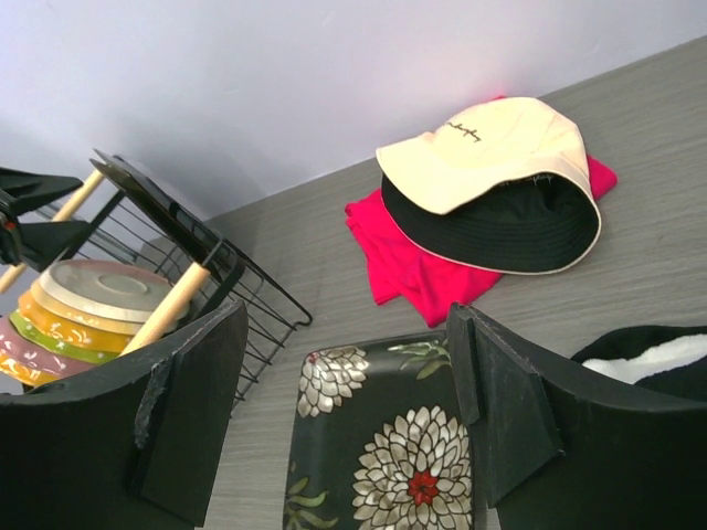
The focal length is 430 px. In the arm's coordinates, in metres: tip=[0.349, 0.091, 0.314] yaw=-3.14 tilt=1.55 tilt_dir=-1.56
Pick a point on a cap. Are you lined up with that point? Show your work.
Cap: at (486, 156)
Going straight down, the gripper lands at: (539, 482)
Gap right in the picture ≈ 0.037 m, ignoring height (the point only appears left of the landing spot because of the viewpoint)
Gap up in the picture ≈ 0.318 m
Picture right, in the arm's axes = (cos(yaw), sin(yaw)) = (cos(-3.14), sin(-3.14)) = (-1.000, -0.002)
Picture up, in the arm's axes = (-sin(yaw), cos(yaw)) = (0.002, -1.000)
Move = gap right × picture right + gap up × picture up = 0.037 × (-1.000, -0.002) + 0.318 × (0.002, -1.000) = (-0.036, -0.318) m
Goal = tip + move = (0.349, 0.091) + (-0.036, -0.318) = (0.313, -0.227) m
Distance to move = √((-0.036)² + (-0.318)²) = 0.320 m
Lined up (within 0.02 m)? 0.320 ≥ 0.02, so no
